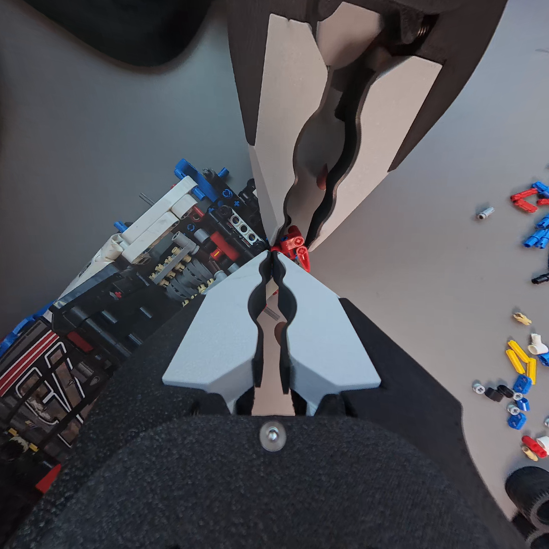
Estimate how far from the lens the spot at pixel 17,81 is. Reply in plain English. Answer: By my estimate, the spot at pixel 17,81 is 16.3 centimetres from the camera.
Of the spot at pixel 447,22 and the spot at pixel 471,176, which lies nearer to the camera? Reply in plain English. Answer: Between the spot at pixel 447,22 and the spot at pixel 471,176, the one closer to the camera is the spot at pixel 447,22.
Which is nearer in depth, the spot at pixel 45,419 or the spot at pixel 154,172? Reply in plain English. Answer: Checking the spot at pixel 45,419 against the spot at pixel 154,172, the one with less depth is the spot at pixel 45,419.
Tell me how far into the scene the spot at pixel 6,383 sits, measured from the camera. Reply in plain English. Answer: Measured from the camera, the spot at pixel 6,383 is 12.7 centimetres away.
Looking at this photo, what's the depth of the spot at pixel 383,278? Reply in plain English. Answer: In camera coordinates, the spot at pixel 383,278 has a depth of 18.4 centimetres.
